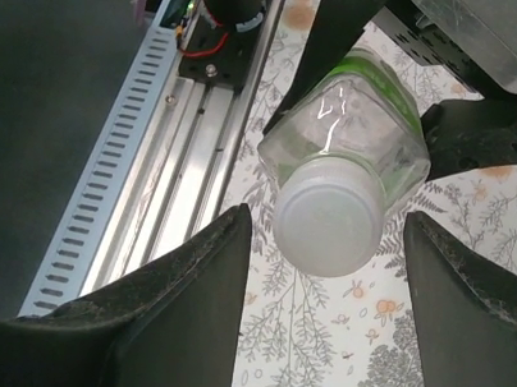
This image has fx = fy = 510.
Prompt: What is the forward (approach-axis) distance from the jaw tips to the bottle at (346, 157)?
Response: 2.2 cm

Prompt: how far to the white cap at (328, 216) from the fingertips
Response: 0.8 cm

